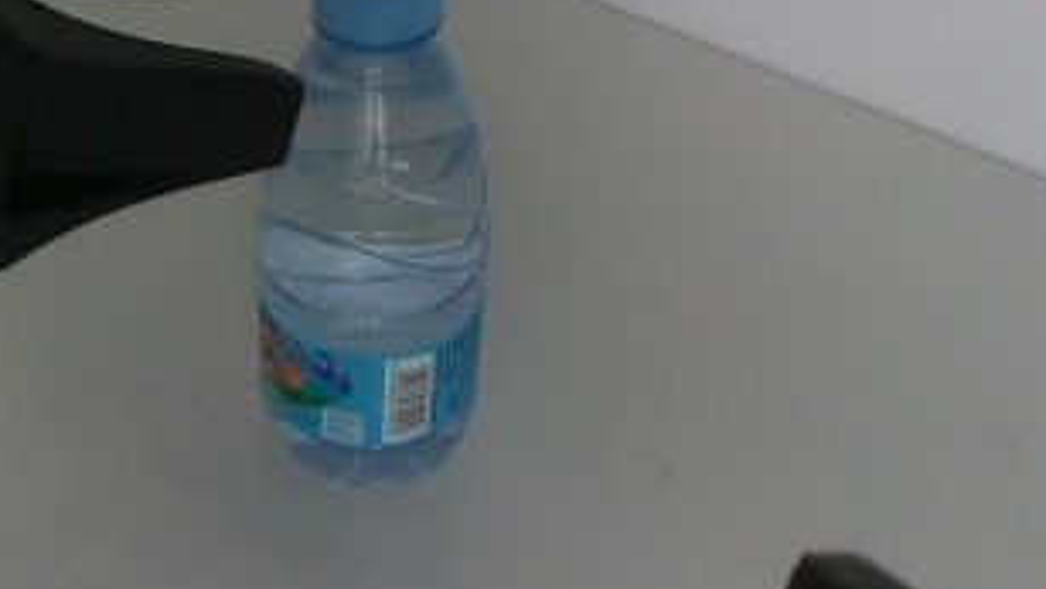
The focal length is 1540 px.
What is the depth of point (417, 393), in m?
0.426
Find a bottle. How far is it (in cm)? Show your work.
Position in the image: (373, 260)
Edge pixels: (260, 209), (485, 209)
Size in pixels = 485 - 260 = 225 px
True size ~ 5.8 cm
Depth = focal length * true size / size in pixels = 1540 * 5.8 / 225 = 39.7 cm
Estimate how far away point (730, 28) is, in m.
0.615
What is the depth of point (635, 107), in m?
0.620
